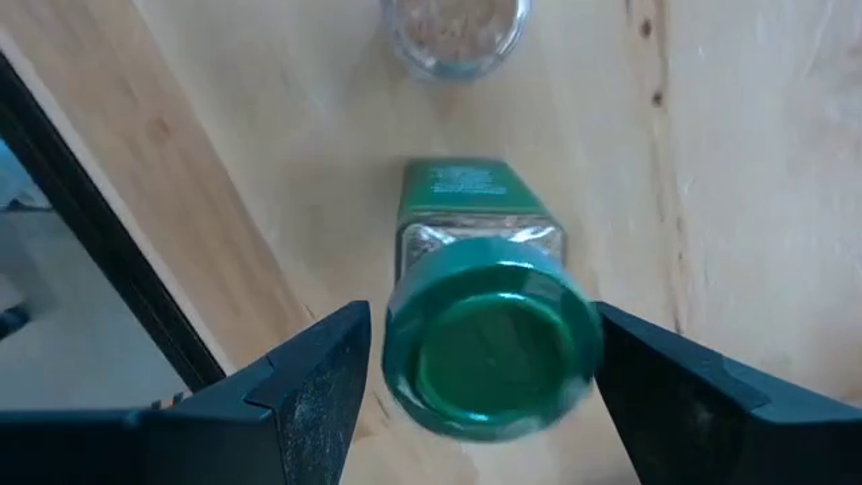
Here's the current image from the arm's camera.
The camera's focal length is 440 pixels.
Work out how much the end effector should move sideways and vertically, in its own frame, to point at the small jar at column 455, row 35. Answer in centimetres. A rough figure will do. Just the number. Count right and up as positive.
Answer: (-1, 7)
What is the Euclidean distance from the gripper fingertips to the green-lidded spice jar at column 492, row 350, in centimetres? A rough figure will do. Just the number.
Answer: 2
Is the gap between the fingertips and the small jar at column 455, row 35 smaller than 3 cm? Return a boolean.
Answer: false
